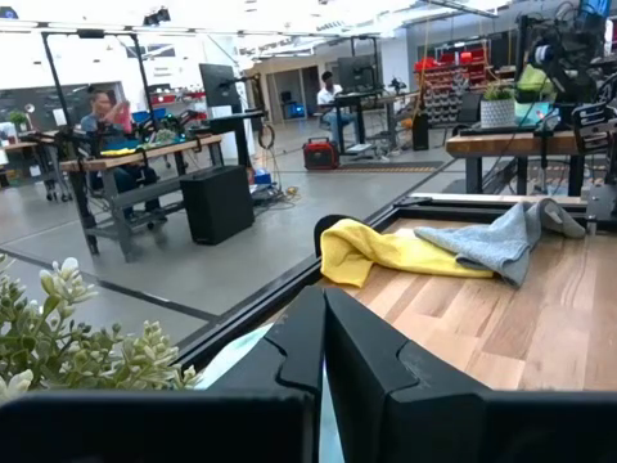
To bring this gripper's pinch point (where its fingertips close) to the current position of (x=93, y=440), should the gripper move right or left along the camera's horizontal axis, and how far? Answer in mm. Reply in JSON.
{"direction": "left", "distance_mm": 24}

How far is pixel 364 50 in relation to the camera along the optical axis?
4.89 meters

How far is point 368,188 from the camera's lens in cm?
447.5

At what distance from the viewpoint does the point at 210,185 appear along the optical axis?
3.30 meters

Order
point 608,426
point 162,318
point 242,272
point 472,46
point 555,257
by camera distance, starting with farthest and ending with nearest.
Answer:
point 472,46 > point 242,272 > point 162,318 > point 555,257 > point 608,426

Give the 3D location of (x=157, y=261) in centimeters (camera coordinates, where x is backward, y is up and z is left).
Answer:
(-323.4, -23.8, 119.4)

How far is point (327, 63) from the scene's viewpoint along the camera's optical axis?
16.148ft

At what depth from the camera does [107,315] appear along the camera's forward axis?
2.44 m

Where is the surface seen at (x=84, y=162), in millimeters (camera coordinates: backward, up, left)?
(-2761, 469, 1528)

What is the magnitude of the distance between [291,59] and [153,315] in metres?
3.60

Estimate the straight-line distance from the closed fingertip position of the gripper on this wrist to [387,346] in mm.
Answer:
38

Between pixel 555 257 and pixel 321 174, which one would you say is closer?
pixel 555 257

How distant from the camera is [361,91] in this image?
4.92 meters

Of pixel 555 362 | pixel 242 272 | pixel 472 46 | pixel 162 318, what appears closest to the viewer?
pixel 555 362

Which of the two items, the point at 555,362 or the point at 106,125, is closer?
the point at 555,362

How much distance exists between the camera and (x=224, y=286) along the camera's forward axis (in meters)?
2.66

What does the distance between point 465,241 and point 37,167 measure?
5374 millimetres

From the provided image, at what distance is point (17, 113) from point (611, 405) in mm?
5511

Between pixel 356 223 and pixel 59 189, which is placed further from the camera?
pixel 59 189

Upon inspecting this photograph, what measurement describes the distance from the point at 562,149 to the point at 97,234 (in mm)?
3460

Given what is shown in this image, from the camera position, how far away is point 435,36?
184.24 inches

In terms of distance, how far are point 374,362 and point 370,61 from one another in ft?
17.26

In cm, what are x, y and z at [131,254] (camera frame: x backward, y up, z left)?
(-341.0, -18.7, 147.8)

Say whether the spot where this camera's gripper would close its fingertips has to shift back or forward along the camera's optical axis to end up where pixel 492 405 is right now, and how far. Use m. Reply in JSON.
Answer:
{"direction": "back", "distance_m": 0.074}

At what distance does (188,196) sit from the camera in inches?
133.19

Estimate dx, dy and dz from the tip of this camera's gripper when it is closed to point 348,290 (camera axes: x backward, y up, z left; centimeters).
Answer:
(-44.3, -5.7, -4.7)

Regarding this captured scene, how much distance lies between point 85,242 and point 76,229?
16.92 inches
